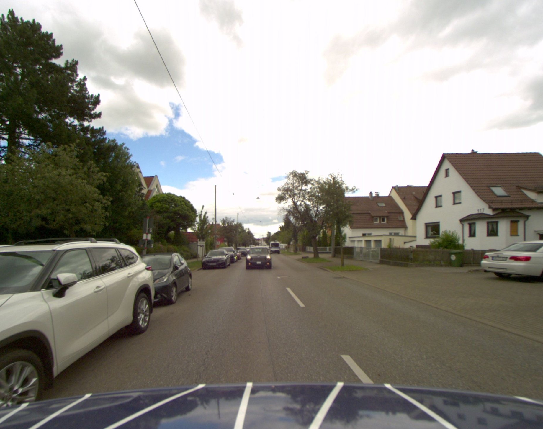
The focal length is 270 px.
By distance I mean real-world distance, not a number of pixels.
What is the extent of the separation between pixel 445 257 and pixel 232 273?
41.1 feet

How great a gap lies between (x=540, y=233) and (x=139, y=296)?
29.8m

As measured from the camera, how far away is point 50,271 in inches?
115

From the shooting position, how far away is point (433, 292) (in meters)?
9.19

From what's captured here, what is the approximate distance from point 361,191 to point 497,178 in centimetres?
1543

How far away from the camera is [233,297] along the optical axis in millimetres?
8541

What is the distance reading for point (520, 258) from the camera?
959cm

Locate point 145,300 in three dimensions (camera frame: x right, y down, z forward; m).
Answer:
(-2.55, 1.70, 5.00)

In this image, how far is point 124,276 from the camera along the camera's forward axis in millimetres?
4344

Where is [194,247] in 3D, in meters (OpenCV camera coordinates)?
(-11.27, 4.84, 37.29)

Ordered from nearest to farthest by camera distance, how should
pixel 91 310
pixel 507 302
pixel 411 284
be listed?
1. pixel 91 310
2. pixel 507 302
3. pixel 411 284

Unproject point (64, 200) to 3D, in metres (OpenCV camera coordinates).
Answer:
(-6.32, -0.43, 7.75)

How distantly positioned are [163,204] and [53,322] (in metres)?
31.2

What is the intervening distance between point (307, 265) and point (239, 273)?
8075 millimetres

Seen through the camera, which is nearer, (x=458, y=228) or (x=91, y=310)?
(x=91, y=310)

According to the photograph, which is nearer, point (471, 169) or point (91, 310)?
point (91, 310)

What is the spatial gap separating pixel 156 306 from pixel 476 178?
91.9ft

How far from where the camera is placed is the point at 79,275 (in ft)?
11.1

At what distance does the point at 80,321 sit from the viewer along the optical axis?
9.60 feet

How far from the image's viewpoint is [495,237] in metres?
22.5

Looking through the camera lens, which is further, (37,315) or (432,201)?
(432,201)

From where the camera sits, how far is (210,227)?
2681cm

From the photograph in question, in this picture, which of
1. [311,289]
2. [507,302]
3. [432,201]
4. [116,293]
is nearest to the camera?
[116,293]
